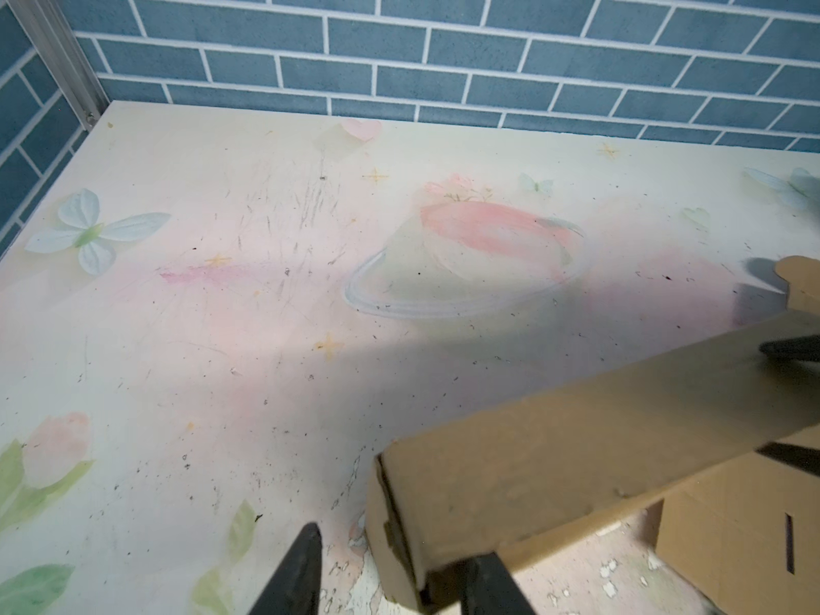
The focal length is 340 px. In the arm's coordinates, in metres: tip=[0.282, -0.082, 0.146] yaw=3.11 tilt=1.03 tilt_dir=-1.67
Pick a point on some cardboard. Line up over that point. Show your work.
Cardboard: pixel (756, 505)
Spot straight below the gripper: (382, 536)
Error right in the image ≈ 0.285 m
Error up in the image ≈ 0.028 m
Image right, in the arm's axes = (cos(yaw), sin(yaw)) = (cos(3.11), sin(3.11)) = (-1.000, 0.032)
Image up, in the arm's axes = (-sin(yaw), cos(yaw)) = (-0.032, -1.000)
Move = error right × image right + error up × image up = 0.285 × (-1.000, 0.032) + 0.028 × (-0.032, -1.000) = (-0.286, -0.019) m
Goal = tip + move = (0.282, -0.082) + (-0.286, -0.019) = (-0.004, -0.101) m
Length of the move = √((-0.286)² + (-0.019)²) = 0.287 m
Already lined up (within 0.02 m)? 0.287 ≥ 0.02, so no
